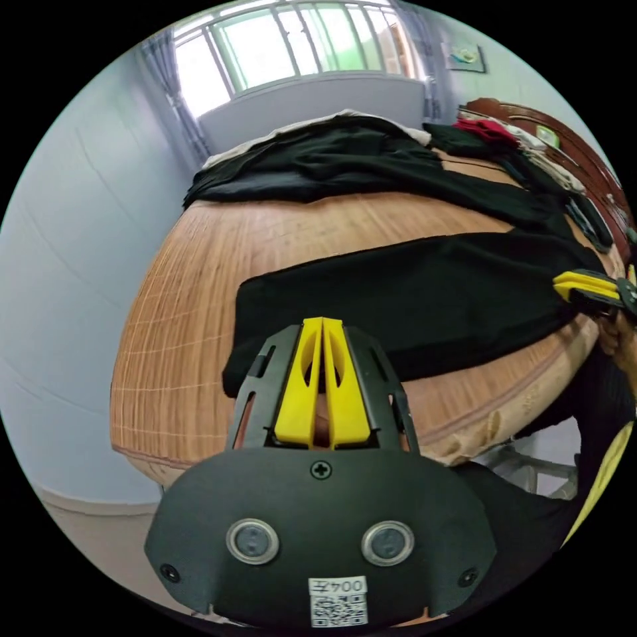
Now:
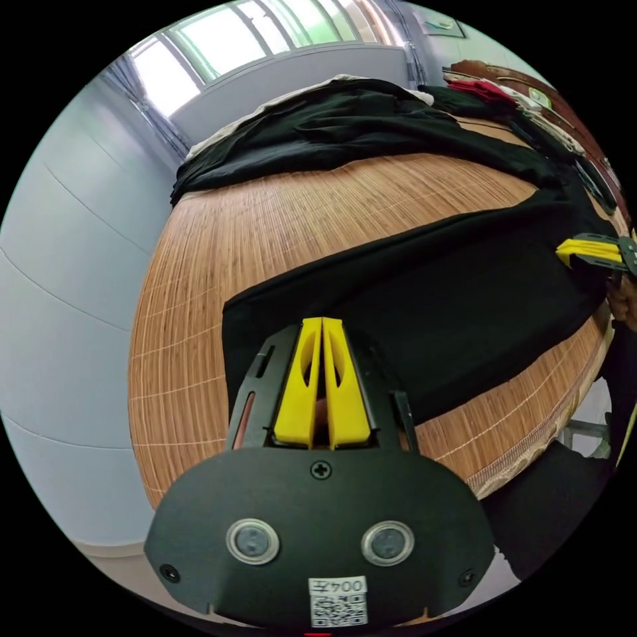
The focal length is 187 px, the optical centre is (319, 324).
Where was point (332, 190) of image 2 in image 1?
[301, 221]
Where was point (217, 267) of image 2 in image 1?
[205, 268]
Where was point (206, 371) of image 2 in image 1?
[179, 340]
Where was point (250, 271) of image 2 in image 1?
[226, 276]
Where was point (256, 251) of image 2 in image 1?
[234, 262]
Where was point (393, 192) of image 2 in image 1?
[345, 227]
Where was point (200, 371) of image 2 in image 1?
[175, 340]
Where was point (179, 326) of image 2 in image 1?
[169, 307]
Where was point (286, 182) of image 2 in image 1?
[273, 209]
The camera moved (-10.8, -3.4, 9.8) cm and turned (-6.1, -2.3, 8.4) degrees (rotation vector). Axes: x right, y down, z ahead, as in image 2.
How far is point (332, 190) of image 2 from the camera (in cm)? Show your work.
Same point in image 1: (301, 221)
Lens distortion: too large to triangulate
Depth ≈ 35.7 cm
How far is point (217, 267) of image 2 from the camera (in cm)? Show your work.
Same point in image 1: (205, 268)
Lens distortion: too large to triangulate
Depth ≈ 35.8 cm
